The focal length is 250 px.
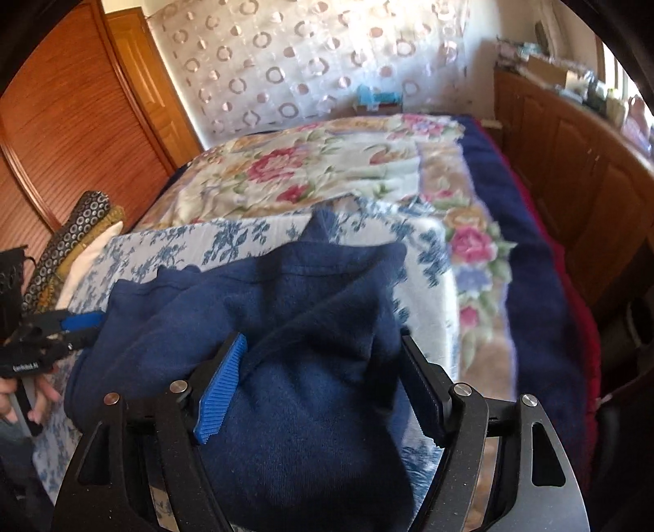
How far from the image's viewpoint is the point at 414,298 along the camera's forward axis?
0.147 m

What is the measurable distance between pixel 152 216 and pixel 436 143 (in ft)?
3.847

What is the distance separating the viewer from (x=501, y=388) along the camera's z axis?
28.7 cm

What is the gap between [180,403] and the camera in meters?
0.061

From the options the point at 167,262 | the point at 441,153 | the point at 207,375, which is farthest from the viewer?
the point at 441,153

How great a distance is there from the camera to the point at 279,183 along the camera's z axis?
2.678 ft

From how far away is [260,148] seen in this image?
107.3 cm

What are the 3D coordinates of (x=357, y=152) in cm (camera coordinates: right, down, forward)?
(13.3, -43.7, 84.8)

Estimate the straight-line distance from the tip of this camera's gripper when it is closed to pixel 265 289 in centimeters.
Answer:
5.3

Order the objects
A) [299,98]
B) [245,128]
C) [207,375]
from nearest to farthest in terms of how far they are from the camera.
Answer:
1. [207,375]
2. [299,98]
3. [245,128]

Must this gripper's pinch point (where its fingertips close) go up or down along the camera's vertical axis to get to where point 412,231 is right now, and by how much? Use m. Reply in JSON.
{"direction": "up", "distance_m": 0.066}

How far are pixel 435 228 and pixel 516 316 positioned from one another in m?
0.337

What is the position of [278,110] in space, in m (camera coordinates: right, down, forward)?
(-0.325, -1.237, 1.637)

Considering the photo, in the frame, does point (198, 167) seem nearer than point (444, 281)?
No

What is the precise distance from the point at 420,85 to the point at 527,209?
4.463 feet

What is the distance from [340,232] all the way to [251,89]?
6.422ft

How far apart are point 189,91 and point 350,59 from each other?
1335 mm

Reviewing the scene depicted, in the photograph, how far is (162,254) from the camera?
25.6 centimetres

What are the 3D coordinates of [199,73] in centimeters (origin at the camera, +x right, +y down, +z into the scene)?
(-96.9, -157.5, 136.5)

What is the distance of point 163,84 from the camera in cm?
133.5

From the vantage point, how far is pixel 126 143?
31.91 inches

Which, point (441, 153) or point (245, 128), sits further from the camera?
point (245, 128)

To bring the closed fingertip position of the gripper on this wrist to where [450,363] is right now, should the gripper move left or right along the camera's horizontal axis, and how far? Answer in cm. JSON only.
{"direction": "right", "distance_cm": 7.0}

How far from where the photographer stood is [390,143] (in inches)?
32.82

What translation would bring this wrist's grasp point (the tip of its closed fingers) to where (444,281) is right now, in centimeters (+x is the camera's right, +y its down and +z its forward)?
(7.8, -3.0, 1.9)

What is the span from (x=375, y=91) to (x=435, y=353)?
184.4 centimetres

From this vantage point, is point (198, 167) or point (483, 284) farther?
point (198, 167)
